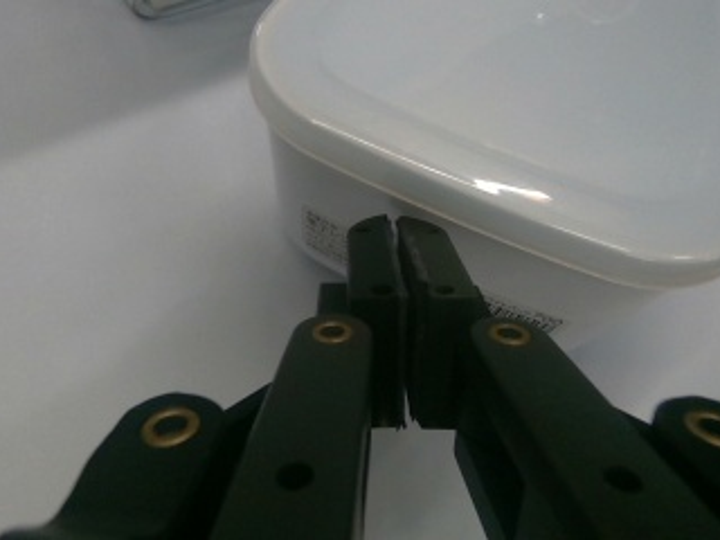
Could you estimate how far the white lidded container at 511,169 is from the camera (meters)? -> Around 0.094 m
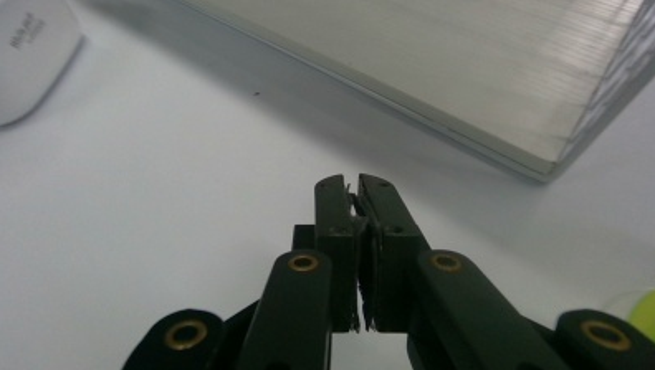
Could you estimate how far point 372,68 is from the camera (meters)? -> Around 0.203 m
